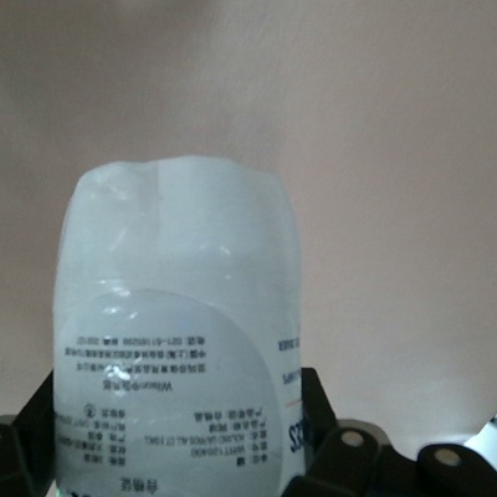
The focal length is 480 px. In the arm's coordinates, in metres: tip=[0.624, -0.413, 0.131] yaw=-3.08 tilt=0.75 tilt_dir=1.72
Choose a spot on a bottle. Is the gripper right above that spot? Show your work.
Bottle: at (179, 387)
Where the gripper would land: (171, 144)
Offset right in the image ≈ 0.001 m
Offset up in the image ≈ 0.054 m, after correcting for the viewing angle (in raw pixels, the point is below the landing spot)
Image right, in the arm's axes = (cos(yaw), sin(yaw)) = (cos(-3.08), sin(-3.08)) = (-0.998, -0.062)
Image up, in the arm's axes = (-sin(yaw), cos(yaw)) = (0.062, -0.998)
Move = offset right × image right + offset up × image up = 0.001 × (-0.998, -0.062) + 0.054 × (0.062, -0.998) = (0.002, -0.054) m
Target = tip + move = (0.624, -0.413) + (0.002, -0.054) = (0.626, -0.467) m
Length of the move = √(0.002² + (-0.054)²) = 0.054 m
Lined up (within 0.02 m)? 0.054 ≥ 0.02, so no
